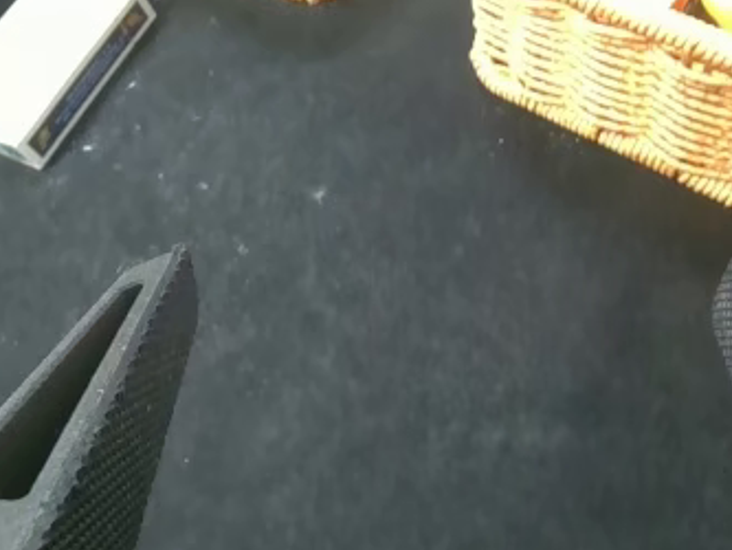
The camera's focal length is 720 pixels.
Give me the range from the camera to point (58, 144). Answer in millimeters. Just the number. 327
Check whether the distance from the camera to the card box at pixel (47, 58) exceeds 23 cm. yep
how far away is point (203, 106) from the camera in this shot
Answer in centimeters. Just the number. 31.8
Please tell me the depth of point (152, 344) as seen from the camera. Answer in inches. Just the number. 4.1
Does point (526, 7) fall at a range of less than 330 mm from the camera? yep
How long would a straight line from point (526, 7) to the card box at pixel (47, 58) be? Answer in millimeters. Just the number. 215
